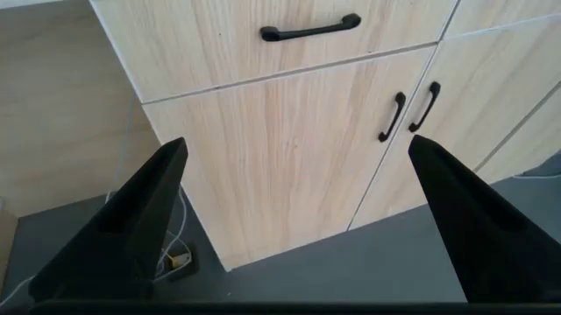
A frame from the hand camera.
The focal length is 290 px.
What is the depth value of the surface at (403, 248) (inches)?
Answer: 42.6 inches
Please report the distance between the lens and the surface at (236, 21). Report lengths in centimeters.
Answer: 31.0 centimeters
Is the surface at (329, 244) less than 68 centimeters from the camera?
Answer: no
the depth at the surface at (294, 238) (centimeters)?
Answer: 102.2 centimeters
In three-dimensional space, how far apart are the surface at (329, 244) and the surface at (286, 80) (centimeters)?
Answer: 82.7 centimeters
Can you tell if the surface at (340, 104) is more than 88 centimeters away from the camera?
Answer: no
